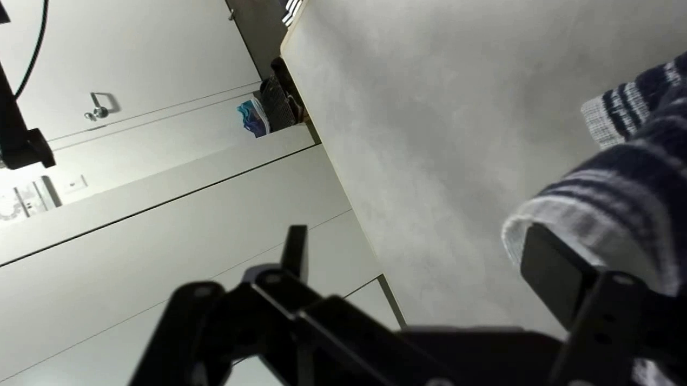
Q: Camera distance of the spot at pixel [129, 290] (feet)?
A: About 4.1ft.
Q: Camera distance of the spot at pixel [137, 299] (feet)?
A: About 4.1ft.
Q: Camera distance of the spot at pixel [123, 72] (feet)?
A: About 7.3ft.
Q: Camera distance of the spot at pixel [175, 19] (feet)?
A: About 8.0ft.
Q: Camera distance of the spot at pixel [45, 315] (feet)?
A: About 3.8ft.
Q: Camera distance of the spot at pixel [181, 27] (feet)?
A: About 8.0ft.
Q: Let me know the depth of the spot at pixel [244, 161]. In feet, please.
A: About 4.9ft.
